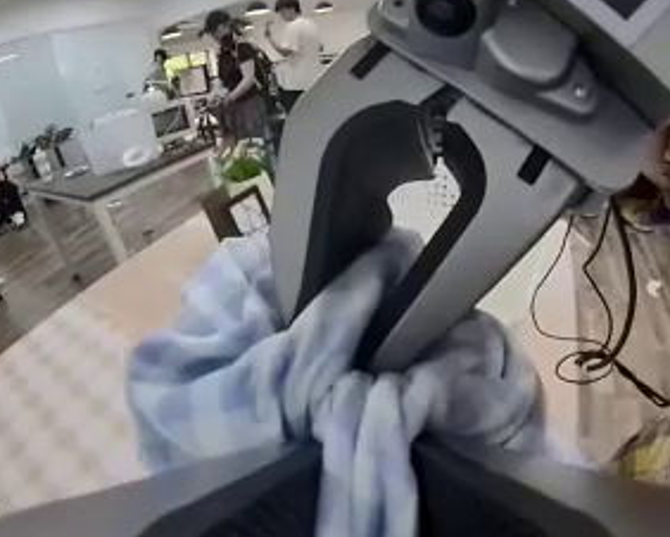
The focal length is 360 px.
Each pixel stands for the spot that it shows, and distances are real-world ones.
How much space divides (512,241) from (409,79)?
64 millimetres

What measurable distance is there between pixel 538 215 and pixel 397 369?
0.228 feet

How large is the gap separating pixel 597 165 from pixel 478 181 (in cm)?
4.1

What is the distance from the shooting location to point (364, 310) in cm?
12.1

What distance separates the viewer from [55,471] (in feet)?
1.266

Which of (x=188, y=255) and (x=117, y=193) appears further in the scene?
(x=117, y=193)

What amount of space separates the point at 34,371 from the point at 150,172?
4.283 ft

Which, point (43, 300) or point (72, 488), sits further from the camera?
point (43, 300)

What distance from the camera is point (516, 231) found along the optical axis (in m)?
0.106

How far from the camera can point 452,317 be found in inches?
4.47

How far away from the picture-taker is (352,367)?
120 mm

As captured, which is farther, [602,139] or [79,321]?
[79,321]

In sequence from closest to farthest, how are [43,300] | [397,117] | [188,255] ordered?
1. [397,117]
2. [188,255]
3. [43,300]

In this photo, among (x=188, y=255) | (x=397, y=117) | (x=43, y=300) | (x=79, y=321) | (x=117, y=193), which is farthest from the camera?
(x=43, y=300)

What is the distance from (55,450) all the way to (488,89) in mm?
634

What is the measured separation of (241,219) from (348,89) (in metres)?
0.611

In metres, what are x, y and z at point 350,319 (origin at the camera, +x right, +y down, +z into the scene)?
(0.005, 0.017, 0.120)

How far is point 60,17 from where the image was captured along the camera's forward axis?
3655 millimetres

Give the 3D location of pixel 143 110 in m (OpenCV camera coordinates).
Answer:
(-1.014, -0.822, 1.679)

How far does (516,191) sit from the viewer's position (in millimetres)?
105

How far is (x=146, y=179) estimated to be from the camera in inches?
63.18

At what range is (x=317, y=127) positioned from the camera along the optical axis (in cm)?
12.1

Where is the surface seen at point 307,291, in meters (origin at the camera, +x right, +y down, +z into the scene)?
(-0.010, 0.008, 0.128)
